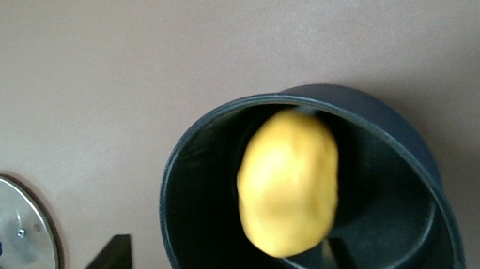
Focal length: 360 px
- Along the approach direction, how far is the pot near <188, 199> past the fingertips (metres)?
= 0.079
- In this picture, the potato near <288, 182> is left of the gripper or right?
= right
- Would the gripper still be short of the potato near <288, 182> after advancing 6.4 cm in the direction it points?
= No
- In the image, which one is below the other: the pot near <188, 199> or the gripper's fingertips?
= The gripper's fingertips
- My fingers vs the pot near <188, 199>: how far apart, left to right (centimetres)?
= left 3.3
